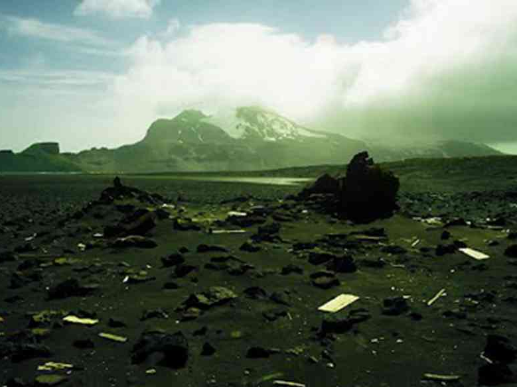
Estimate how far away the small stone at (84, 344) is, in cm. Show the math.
Edges: (72, 344), (94, 343)
Actual span ≈ 34.5 cm
Span in pixels = √((94 − 72)² + (344 − 343)²) = 22 px
Focal length ≈ 450 px
Distance = focal length × actual span / span in pixels = 450 × 34.5 / 22 = 705.7 cm
